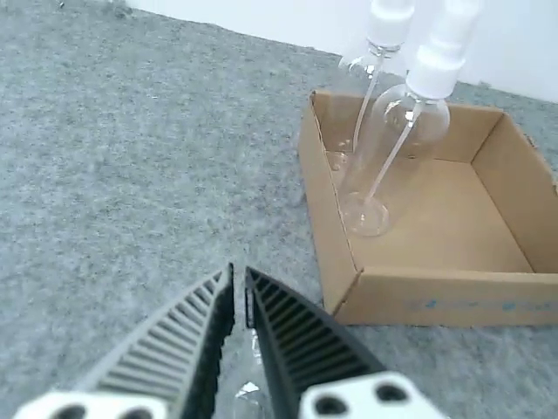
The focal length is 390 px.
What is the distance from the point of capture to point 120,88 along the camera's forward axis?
0.398m

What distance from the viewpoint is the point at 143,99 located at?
39.2 centimetres

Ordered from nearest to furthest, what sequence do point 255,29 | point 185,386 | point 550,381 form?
point 185,386
point 550,381
point 255,29

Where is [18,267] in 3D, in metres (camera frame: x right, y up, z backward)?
(-0.174, -0.037, -0.265)

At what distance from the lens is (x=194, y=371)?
85mm

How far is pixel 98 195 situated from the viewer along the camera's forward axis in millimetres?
313

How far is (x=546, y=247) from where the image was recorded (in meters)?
0.321

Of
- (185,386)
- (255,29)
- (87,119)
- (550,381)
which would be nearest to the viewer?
(185,386)

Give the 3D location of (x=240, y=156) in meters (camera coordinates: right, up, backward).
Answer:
(-0.034, 0.052, -0.364)

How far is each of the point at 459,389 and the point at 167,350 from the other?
0.759ft

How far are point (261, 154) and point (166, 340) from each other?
0.946ft

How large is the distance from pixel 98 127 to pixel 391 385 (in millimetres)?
356

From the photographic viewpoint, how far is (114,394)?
78 mm

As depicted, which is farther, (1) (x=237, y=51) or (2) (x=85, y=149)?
(1) (x=237, y=51)

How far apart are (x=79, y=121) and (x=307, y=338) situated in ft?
1.126

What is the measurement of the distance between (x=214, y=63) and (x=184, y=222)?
0.225 meters

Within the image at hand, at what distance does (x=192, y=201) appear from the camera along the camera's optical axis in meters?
0.323

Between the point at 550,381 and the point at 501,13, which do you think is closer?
the point at 550,381

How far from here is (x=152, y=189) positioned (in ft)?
1.063

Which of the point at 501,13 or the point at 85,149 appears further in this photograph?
the point at 501,13

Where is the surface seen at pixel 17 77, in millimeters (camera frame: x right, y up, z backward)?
(-255, 133, -386)

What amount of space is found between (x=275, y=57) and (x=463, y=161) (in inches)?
9.70

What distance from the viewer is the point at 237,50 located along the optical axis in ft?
1.544
